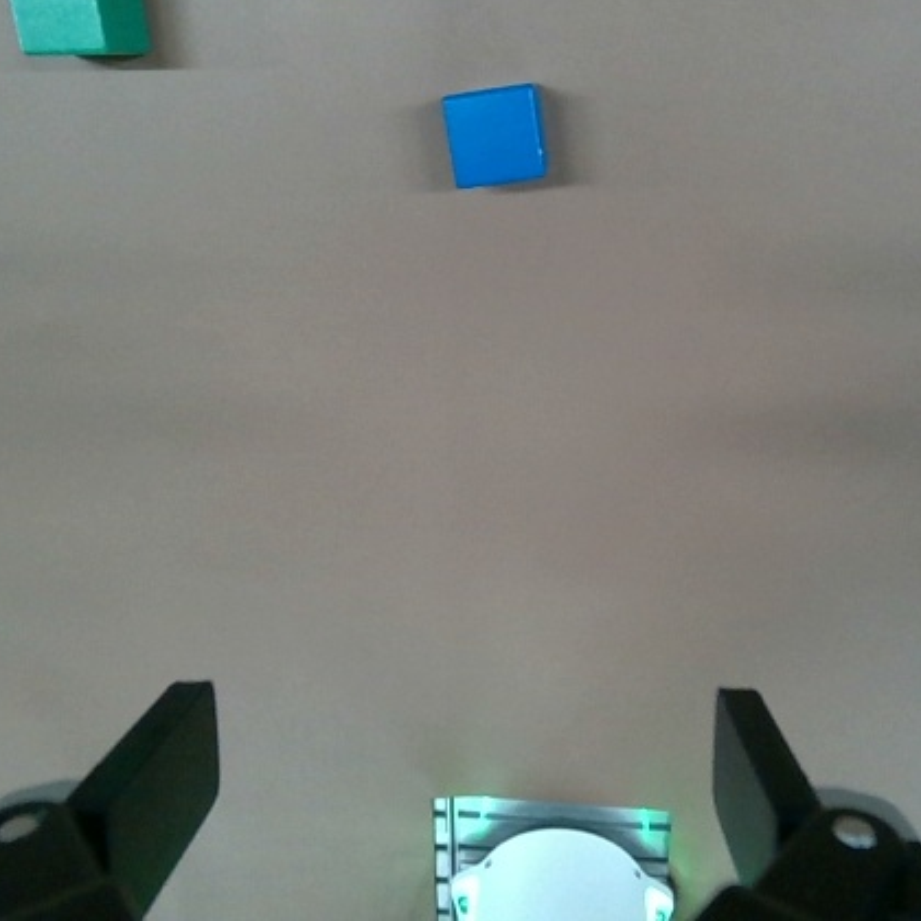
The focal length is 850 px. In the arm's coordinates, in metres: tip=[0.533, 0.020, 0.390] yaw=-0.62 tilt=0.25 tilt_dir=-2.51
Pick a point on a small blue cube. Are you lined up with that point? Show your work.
Small blue cube: at (494, 121)
Where the gripper would land: (555, 279)
Gap right in the image ≈ -0.031 m
Gap up in the image ≈ 0.096 m
Image right, in the arm's axes = (cos(yaw), sin(yaw)) = (cos(-0.62), sin(-0.62)) = (0.814, -0.581)
Image up, in the arm's axes = (-sin(yaw), cos(yaw)) = (0.581, 0.814)
Move = gap right × image right + gap up × image up = -0.031 × (0.814, -0.581) + 0.096 × (0.581, 0.814) = (0.031, 0.096) m
New position = tip + move = (0.533, 0.020) + (0.031, 0.096) = (0.564, 0.116) m
Distance to move = √(0.031² + 0.096²) = 0.101 m
Lined up (within 0.02 m)? 0.101 ≥ 0.02, so no
